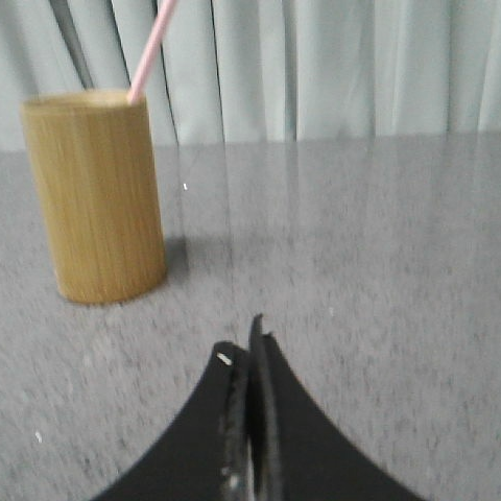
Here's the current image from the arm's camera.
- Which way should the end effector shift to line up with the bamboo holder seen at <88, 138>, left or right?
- Looks like left.
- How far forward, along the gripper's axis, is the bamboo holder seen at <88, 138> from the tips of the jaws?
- It's 21 centimetres.
